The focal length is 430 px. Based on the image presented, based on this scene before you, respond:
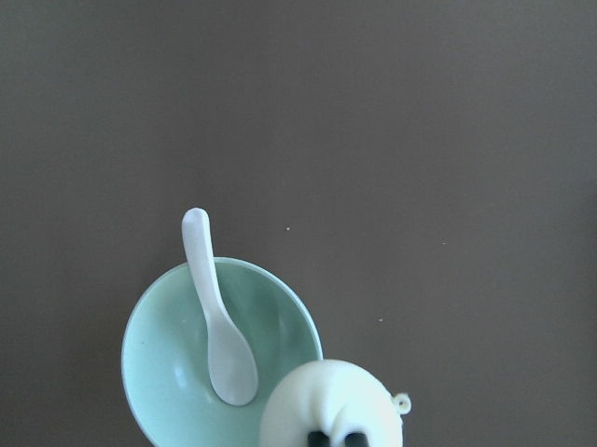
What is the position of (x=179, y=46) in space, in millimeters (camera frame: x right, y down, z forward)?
(-97, -142, 348)

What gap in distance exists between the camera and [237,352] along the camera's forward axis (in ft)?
0.96

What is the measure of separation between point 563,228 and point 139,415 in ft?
0.98

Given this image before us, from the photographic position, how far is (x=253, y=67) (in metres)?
0.33

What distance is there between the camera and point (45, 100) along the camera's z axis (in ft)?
1.22

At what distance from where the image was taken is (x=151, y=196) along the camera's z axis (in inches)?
13.53

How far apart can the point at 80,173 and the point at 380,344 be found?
0.904 feet

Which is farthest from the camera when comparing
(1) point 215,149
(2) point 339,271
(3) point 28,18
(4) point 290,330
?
(3) point 28,18

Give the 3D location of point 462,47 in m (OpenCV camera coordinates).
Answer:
(0.114, -0.123, 0.303)

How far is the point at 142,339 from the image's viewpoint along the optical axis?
287 millimetres

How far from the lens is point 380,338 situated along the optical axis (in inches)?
11.84

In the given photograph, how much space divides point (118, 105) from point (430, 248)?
0.893ft

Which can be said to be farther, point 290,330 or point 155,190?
point 155,190

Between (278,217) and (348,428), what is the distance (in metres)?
0.19

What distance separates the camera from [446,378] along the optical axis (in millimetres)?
292

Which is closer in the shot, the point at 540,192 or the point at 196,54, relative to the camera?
the point at 540,192

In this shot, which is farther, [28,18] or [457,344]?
[28,18]

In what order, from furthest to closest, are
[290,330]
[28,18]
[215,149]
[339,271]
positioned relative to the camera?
[28,18] → [215,149] → [339,271] → [290,330]

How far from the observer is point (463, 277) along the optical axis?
293 millimetres

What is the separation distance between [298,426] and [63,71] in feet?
1.17

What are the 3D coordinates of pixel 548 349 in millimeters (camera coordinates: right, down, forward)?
(163, 84, 281)

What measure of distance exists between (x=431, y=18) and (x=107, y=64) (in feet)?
0.86

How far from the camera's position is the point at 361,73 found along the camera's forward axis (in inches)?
12.42
